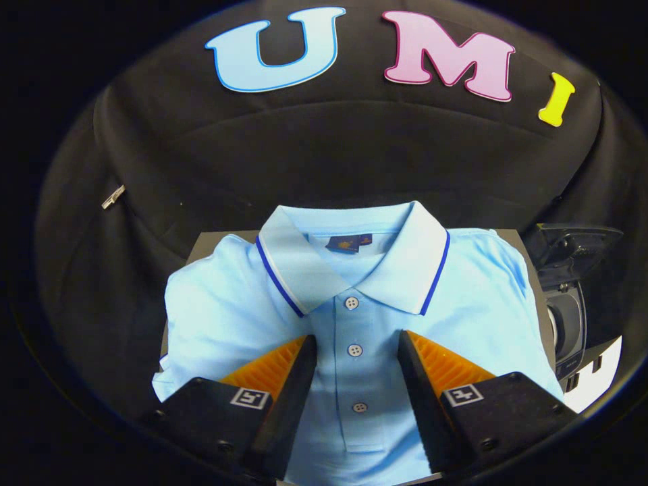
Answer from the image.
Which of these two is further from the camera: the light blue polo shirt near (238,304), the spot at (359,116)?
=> the spot at (359,116)
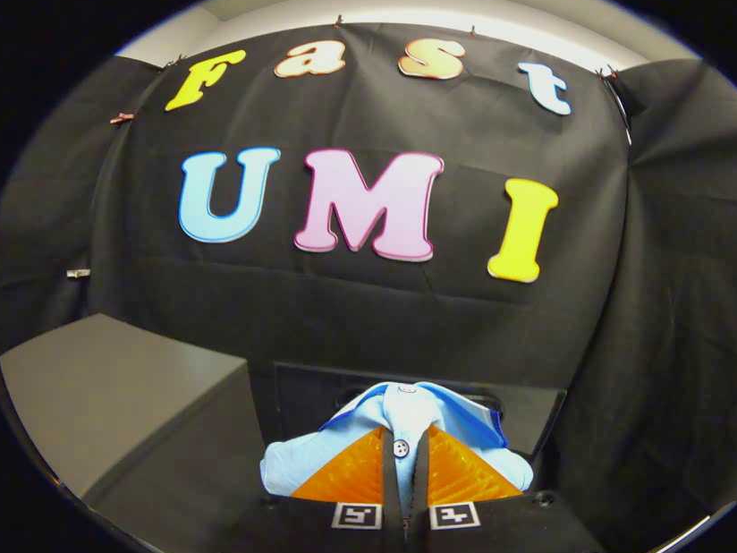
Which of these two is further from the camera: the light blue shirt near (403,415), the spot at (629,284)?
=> the spot at (629,284)
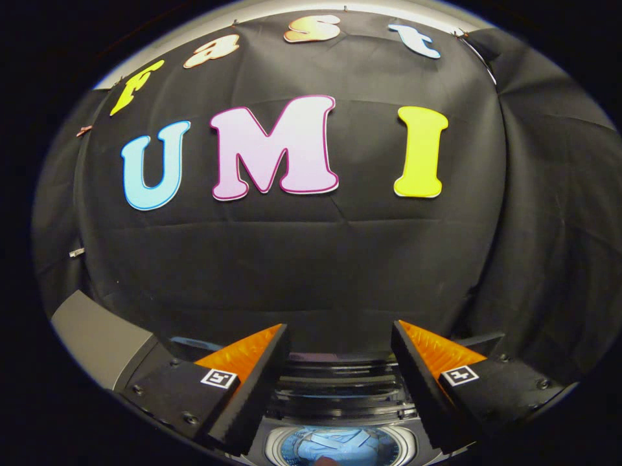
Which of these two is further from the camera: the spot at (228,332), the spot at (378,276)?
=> the spot at (228,332)
